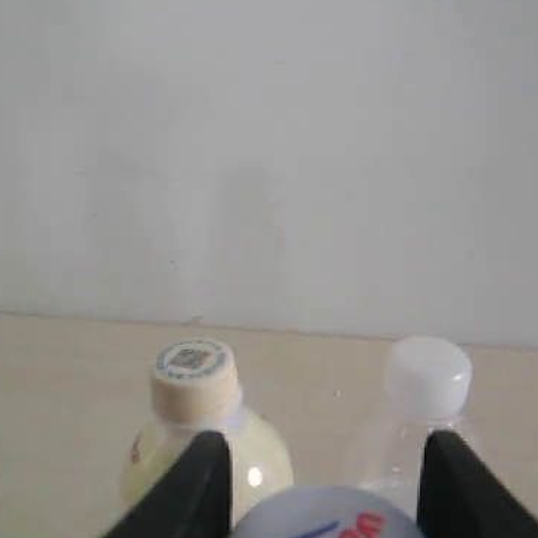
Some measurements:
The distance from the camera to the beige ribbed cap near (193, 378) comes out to 240 mm.
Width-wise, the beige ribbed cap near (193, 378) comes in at 29 mm.
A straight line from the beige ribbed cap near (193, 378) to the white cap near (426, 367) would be 83 mm long.
